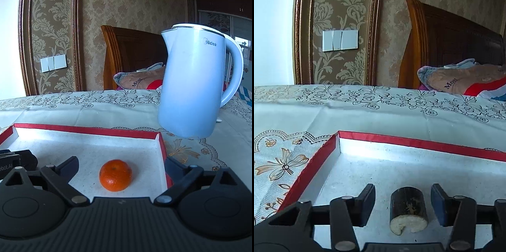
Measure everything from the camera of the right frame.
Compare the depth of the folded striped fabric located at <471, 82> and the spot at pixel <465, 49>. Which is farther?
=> The spot at pixel <465, 49>.
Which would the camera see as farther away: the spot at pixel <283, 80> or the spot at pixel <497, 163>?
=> The spot at pixel <283, 80>.
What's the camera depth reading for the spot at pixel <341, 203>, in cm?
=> 9.3 cm.
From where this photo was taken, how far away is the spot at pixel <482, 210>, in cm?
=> 8.5 cm.
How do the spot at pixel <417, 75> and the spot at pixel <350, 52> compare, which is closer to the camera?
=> The spot at pixel <350, 52>.
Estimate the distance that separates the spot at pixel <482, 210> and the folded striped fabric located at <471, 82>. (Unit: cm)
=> 103.0 cm.
